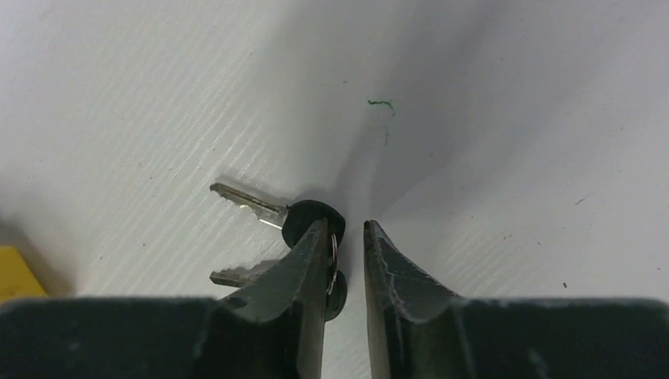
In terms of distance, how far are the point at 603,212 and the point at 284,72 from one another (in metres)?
0.14

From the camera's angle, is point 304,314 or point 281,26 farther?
point 281,26

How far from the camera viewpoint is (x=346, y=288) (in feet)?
0.54

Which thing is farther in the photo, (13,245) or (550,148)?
(13,245)

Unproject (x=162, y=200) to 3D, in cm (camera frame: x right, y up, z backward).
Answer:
(-6.9, -0.4, -16.2)

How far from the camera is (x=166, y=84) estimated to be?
0.15 metres

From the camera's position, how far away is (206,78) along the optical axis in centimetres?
14.9

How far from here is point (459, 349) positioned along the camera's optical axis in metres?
0.04

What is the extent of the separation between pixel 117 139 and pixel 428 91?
122 millimetres

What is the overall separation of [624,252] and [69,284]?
232 mm

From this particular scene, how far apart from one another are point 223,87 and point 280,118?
0.080ft

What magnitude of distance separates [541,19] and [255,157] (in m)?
0.12

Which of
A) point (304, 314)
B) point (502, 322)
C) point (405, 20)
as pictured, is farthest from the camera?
point (405, 20)

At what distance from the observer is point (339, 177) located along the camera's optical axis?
0.507 ft

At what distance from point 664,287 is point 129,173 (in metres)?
0.22

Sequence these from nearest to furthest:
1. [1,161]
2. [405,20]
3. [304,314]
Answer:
[304,314] < [405,20] < [1,161]

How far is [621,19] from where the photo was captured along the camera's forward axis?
135 mm

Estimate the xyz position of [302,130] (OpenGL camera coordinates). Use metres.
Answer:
(-0.012, 0.023, -0.151)

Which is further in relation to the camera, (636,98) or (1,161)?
(1,161)

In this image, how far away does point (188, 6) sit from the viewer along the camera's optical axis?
0.14 meters

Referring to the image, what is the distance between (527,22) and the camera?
0.450 ft

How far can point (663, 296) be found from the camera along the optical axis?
157 millimetres

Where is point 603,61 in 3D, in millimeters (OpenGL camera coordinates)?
(98, 47, -138)
